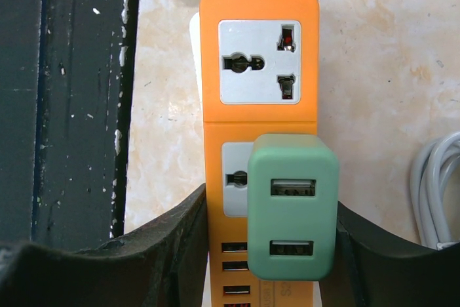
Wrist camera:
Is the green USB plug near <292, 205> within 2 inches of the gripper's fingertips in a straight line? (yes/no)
No
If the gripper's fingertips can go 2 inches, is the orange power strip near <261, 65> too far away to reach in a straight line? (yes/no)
Yes
